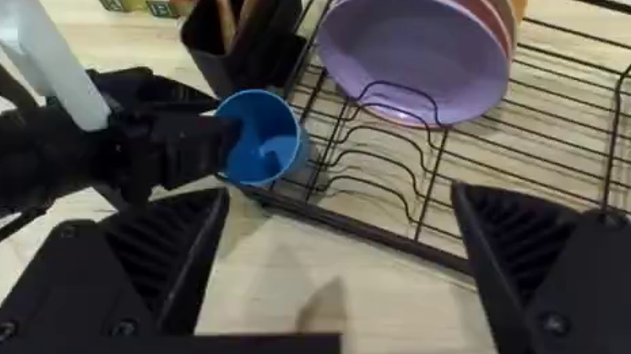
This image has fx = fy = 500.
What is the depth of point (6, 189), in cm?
26.7
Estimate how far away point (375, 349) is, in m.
0.436
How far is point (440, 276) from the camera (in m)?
0.464
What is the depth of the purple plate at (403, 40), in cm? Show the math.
Physical size ≈ 17.1 cm
Edge pixels: (327, 16), (501, 97)
Size in the image = sqrt((501 - 327)^2 + (97 - 16)^2) = 192 px
Depth = focal length * physical size / size in the image = 500 * 17.1 / 192 = 44.5 cm
